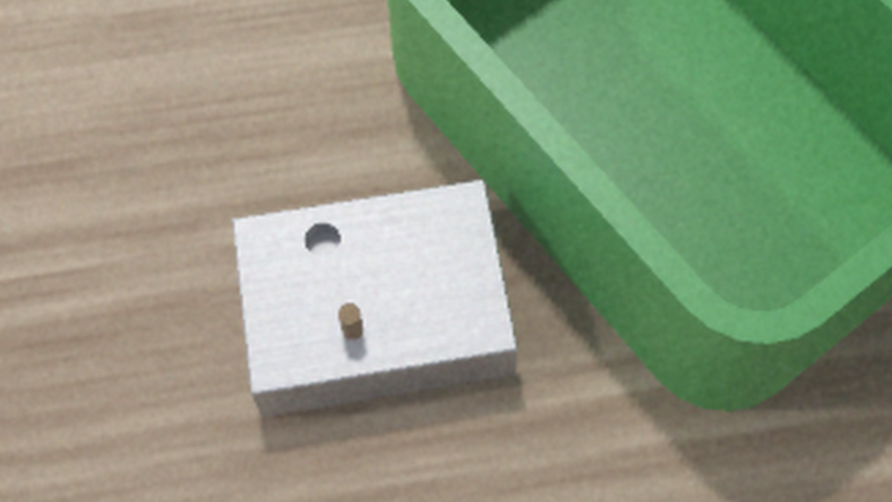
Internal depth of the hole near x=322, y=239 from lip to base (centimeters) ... 0.7
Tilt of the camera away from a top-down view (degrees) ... 22
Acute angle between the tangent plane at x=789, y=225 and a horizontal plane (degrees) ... 0
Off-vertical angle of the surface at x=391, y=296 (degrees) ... 90
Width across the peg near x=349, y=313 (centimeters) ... 0.6
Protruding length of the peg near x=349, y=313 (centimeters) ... 1.3
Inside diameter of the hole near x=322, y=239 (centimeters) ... 1.0
